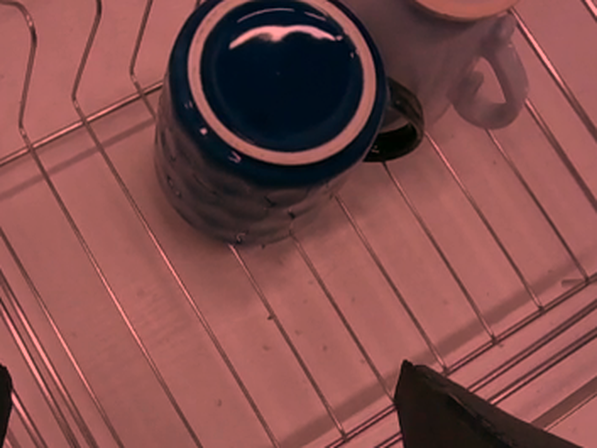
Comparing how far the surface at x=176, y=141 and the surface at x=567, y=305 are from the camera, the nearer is the surface at x=176, y=141.
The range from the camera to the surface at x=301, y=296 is 33.7 centimetres.
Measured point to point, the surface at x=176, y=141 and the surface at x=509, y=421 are 17.3 centimetres apart.
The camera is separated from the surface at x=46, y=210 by 32.4 centimetres.
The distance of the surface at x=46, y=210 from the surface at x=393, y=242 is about 18.0 centimetres.
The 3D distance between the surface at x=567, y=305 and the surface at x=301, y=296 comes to 14.5 centimetres.
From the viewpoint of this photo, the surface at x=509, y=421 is 10.6 centimetres away.
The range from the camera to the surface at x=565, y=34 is 41.5 centimetres.
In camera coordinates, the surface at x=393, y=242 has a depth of 35.6 centimetres.
